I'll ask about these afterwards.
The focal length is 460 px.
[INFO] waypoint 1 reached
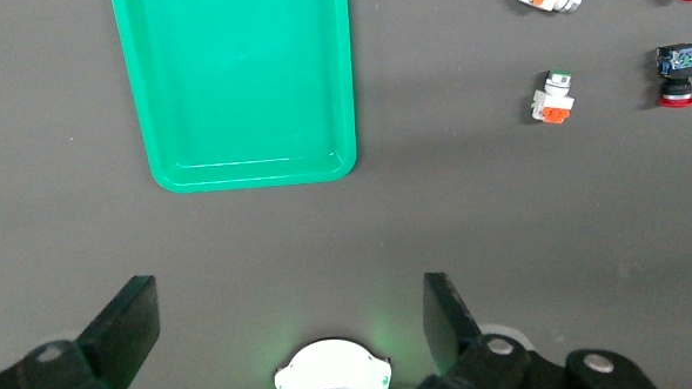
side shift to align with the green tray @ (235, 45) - left by 9 cm
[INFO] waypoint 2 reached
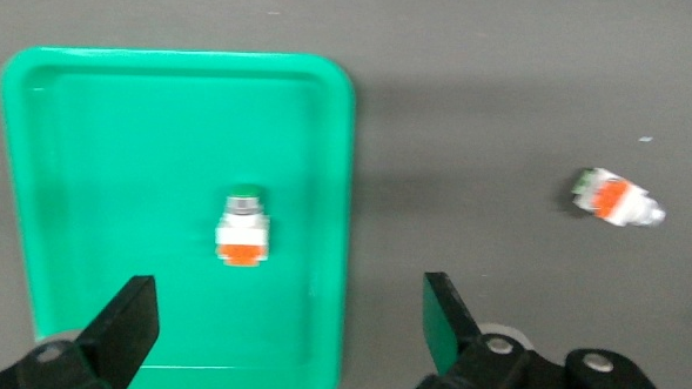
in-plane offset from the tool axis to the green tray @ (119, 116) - left by 16 cm, up by 6 cm
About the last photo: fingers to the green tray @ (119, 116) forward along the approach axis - 21 cm
